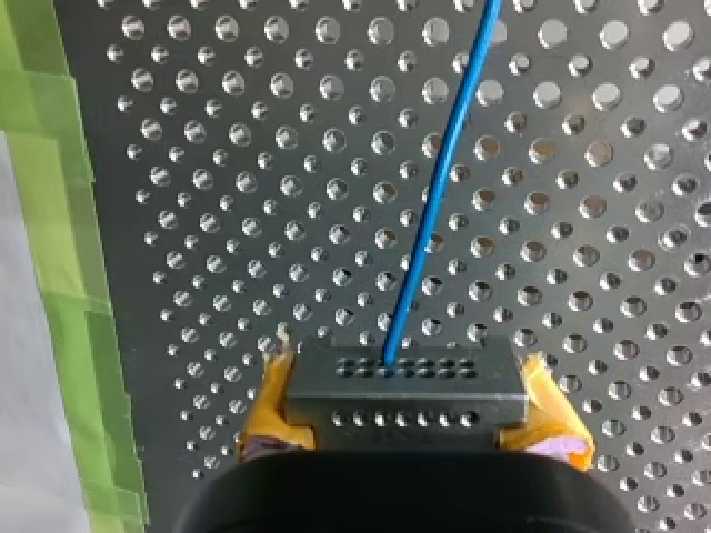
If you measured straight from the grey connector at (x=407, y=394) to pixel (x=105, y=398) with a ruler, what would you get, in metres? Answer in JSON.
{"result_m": 0.298}
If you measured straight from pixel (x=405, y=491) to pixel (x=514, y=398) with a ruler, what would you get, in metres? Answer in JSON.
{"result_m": 0.036}
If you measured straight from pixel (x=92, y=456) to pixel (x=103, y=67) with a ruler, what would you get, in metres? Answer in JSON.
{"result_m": 0.225}
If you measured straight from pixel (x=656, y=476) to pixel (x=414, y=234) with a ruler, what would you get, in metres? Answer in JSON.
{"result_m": 0.154}
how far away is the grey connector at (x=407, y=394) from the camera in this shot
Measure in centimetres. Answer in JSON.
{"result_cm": 11.1}
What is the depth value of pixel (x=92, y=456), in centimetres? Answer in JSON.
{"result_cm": 39.2}
